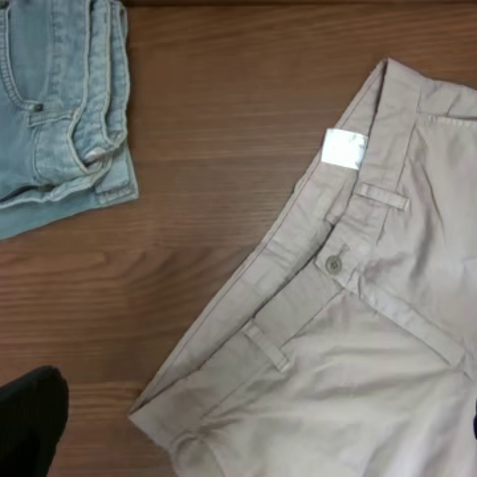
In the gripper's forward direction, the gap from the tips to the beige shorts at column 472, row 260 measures 32 cm.
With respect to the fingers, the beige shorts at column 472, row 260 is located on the right.
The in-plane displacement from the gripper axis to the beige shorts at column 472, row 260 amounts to 20 cm to the right and 14 cm down.
